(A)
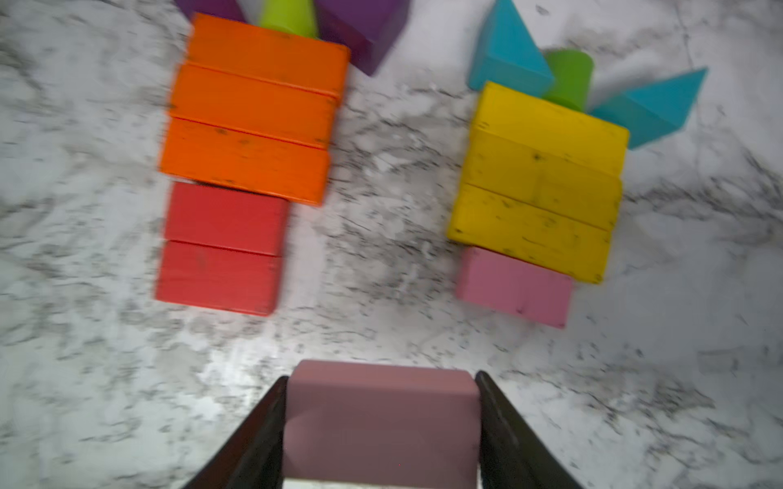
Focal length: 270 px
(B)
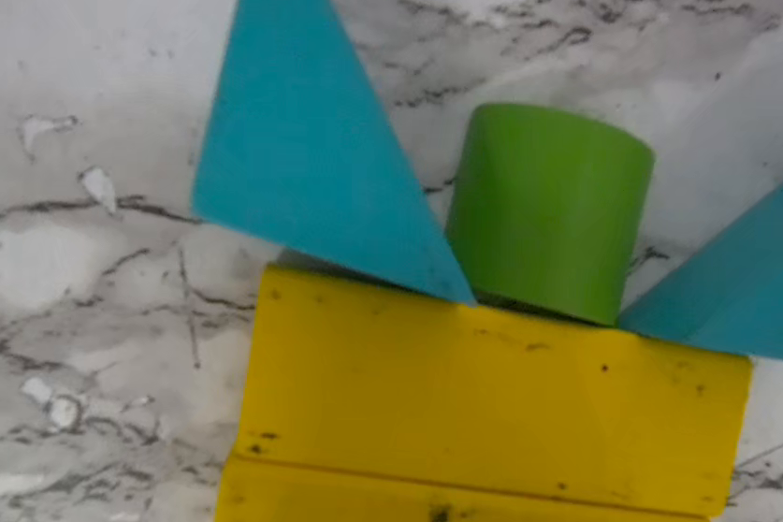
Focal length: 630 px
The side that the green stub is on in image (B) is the right.
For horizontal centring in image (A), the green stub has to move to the left.
